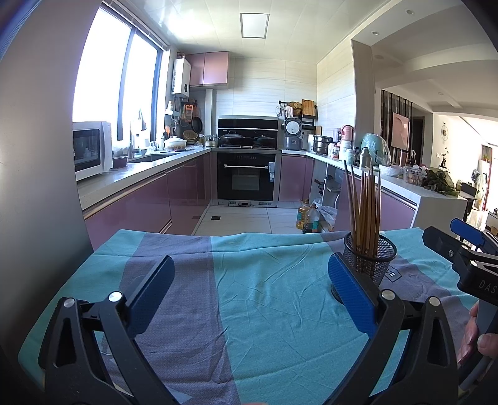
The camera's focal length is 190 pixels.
To slide the microwave at (92, 146) to the horizontal centre of the photo, which way should it move, left or right?
Right.
Should a rope on the microwave at (92, 146) be pulled leftwards to centre it in the frame?
No.
